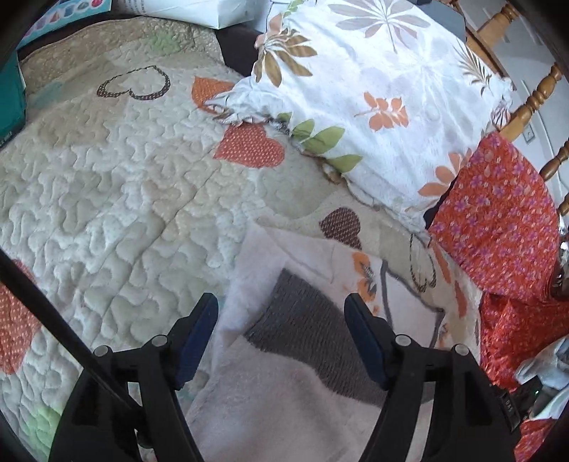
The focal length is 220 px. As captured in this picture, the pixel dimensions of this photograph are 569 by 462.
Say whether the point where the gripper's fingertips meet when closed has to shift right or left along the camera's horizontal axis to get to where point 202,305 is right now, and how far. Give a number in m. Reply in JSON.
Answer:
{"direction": "left", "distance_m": 0.037}

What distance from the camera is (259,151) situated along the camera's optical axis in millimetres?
253

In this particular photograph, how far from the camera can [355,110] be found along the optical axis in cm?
24.9

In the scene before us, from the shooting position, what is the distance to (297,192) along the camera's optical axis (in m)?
0.26

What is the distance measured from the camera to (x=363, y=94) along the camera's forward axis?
0.24 metres

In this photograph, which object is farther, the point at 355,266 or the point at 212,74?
the point at 212,74

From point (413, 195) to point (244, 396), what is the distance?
0.36 metres

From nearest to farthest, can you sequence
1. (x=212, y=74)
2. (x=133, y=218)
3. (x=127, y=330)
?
(x=127, y=330) → (x=133, y=218) → (x=212, y=74)

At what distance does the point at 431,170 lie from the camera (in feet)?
0.90

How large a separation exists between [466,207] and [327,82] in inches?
16.42

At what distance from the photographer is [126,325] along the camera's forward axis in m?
0.12

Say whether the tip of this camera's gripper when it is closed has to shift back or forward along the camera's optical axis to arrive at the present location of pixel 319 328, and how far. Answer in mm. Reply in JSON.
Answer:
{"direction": "forward", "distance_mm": 38}

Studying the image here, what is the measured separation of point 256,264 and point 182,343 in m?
0.12

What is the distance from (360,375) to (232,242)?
16.6 centimetres

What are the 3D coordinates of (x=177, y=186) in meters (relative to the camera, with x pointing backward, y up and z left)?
(-0.181, 0.047, 0.096)

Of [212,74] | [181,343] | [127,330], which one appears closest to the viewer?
[181,343]

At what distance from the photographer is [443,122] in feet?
0.75

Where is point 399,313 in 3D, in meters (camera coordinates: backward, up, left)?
(-0.250, -0.101, -0.159)

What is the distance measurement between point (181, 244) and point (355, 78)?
0.30 m

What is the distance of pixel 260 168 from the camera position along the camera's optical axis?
0.24 metres

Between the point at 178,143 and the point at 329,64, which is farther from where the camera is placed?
the point at 329,64

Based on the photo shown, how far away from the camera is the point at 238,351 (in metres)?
0.13

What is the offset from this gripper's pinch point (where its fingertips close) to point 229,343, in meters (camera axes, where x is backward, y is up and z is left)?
(-0.011, -0.042, 0.037)

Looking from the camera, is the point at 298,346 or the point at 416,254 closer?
the point at 298,346

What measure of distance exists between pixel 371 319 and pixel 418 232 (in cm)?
34.8

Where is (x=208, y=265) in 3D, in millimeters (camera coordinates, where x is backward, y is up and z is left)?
(-171, -22, 60)

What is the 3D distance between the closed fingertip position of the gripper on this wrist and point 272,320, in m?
0.04
